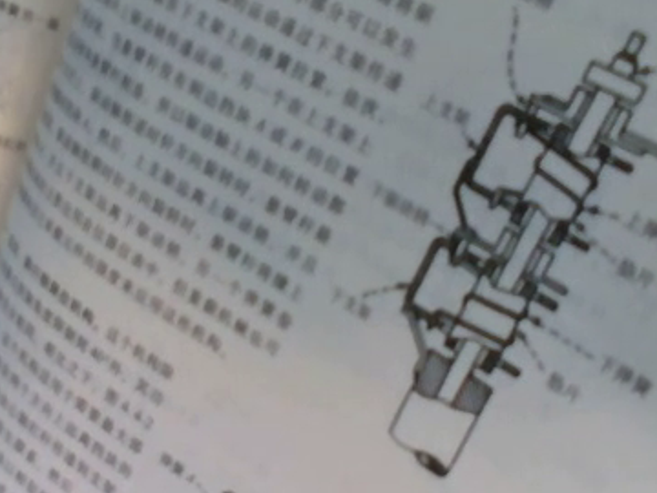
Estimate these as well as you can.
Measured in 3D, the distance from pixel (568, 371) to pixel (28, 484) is 4.2 in.
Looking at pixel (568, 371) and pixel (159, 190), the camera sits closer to pixel (568, 371).
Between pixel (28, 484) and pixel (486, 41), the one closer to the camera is pixel (486, 41).
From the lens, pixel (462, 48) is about 6.2 in away.
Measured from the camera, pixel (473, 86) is 6.2 in away.
